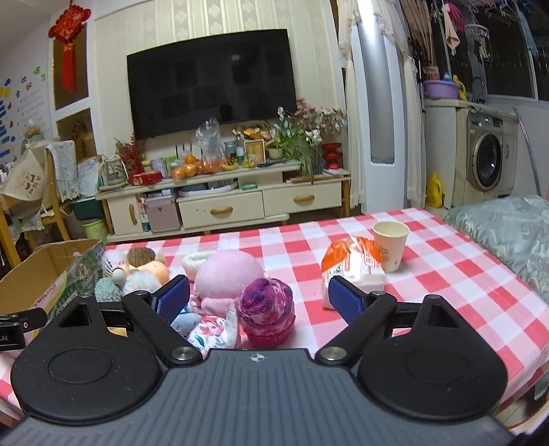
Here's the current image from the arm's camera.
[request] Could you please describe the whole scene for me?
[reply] A gripper's dark jaws reach in from the bottom of the view towards a table covered with a checked cloth and a cluster of colourful items. Behind it, a large dark television screen hangs on the wall above a pale cabinet with drawers, decorated with plants and flowers. A front-loading washing machine stands on the right, and a cardboard box is on the left.
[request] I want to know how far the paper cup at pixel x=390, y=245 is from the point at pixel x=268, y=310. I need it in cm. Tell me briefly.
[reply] Somewhere around 22.8 centimetres.
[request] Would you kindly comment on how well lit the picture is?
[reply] The room is brightly and fairly evenly lit.
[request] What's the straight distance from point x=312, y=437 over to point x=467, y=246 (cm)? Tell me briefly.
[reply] 55.3 centimetres or so.
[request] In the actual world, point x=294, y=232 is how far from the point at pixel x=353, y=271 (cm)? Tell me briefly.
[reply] roughly 27.8 centimetres
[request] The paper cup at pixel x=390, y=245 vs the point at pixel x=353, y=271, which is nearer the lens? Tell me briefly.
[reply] Closer: the point at pixel x=353, y=271
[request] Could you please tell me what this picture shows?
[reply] It shows a black gripper in front of a table with a pink and white checked cloth, holding a pile of soft-looking items, an orange and white item and a pale cup, in a living room.
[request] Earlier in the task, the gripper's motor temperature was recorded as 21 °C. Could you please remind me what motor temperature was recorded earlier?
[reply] It was 21 °C.
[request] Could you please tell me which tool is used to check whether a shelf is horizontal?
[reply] A spirit level.
